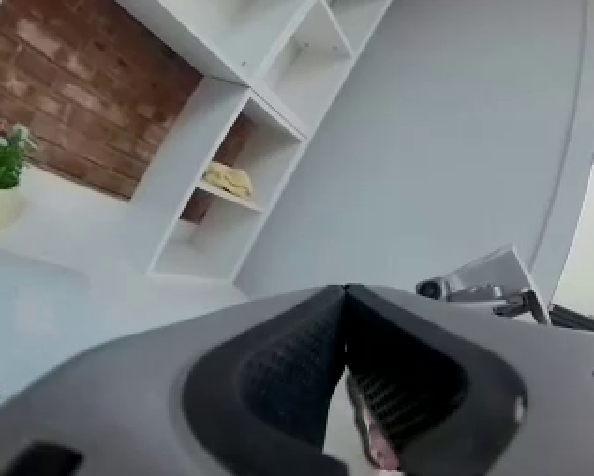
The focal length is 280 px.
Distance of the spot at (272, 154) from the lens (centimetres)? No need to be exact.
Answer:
87 centimetres, roughly.
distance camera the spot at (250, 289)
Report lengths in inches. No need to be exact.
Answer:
Somewhere near 50 inches.
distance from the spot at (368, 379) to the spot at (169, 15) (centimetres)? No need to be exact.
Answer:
60 centimetres or so.
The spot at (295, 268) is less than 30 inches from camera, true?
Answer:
No
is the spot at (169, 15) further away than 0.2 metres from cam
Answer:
Yes
